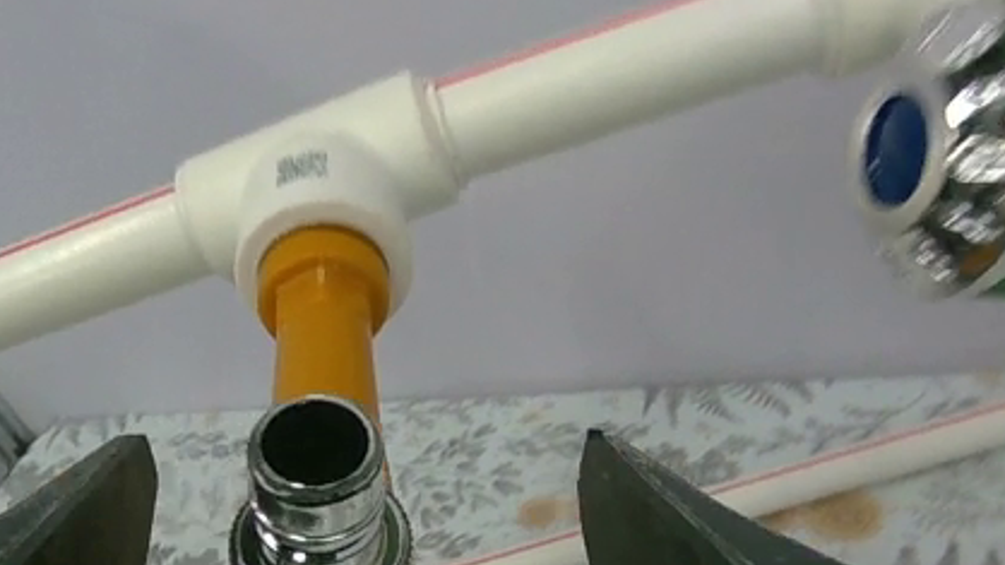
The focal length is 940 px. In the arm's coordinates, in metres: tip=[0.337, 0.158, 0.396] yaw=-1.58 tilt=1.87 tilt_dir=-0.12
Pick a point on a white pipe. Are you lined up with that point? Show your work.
White pipe: pixel (710, 44)
Spot straight below the gripper: below the image
Offset right in the image: about 0.084 m
Offset up in the image: about 0.090 m
Image right, in the arm's axes = (cos(yaw), sin(yaw)) = (cos(-1.58), sin(-1.58)) = (-0.009, -1.000)
Image up, in the arm's axes = (-sin(yaw), cos(yaw)) = (1.000, -0.009)
Move = offset right * image right + offset up * image up = 0.084 * (-0.009, -1.000) + 0.090 * (1.000, -0.009) = (0.089, -0.085) m
New position = tip + move = (0.337, 0.158) + (0.089, -0.085) = (0.426, 0.073) m
Distance to move = sqrt(0.089^2 + (-0.085)^2) = 0.123 m
Lined up (within 0.02 m)? 0.123 >= 0.02, so no
